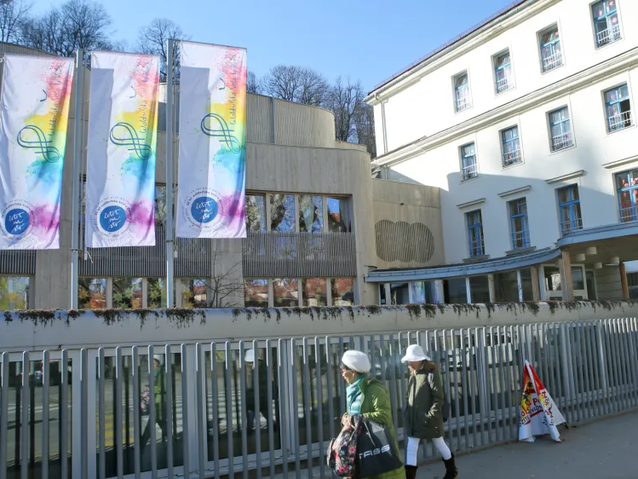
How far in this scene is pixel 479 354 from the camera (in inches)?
343

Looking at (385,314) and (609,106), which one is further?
(609,106)

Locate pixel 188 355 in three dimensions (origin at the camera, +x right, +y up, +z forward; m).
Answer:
(-1.68, -1.51, 7.89)

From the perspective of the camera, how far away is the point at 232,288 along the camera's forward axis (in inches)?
858

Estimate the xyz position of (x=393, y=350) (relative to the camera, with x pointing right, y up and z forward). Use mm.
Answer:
(992, -1468, 7878)

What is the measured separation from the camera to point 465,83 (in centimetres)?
3293

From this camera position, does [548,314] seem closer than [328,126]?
Yes

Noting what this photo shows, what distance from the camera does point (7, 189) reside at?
13.5 m

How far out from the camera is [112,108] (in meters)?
14.0

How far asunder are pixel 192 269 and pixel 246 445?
50.7 ft

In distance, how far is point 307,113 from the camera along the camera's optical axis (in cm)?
2692

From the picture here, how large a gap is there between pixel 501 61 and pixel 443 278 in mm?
13295

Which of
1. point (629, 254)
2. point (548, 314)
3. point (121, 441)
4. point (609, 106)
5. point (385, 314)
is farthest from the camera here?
point (609, 106)

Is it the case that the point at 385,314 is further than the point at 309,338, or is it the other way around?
the point at 385,314

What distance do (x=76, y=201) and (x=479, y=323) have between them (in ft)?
31.3

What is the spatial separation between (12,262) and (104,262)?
8.72 feet

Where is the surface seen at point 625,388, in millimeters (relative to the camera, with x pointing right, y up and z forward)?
(5783, -2805, 11004)

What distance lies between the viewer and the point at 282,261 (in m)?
22.9

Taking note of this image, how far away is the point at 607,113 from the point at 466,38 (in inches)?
378

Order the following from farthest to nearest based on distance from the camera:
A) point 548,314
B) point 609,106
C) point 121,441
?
1. point 609,106
2. point 548,314
3. point 121,441

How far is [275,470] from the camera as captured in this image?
6962 mm

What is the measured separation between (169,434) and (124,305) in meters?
15.3

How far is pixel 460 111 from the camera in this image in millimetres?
33006
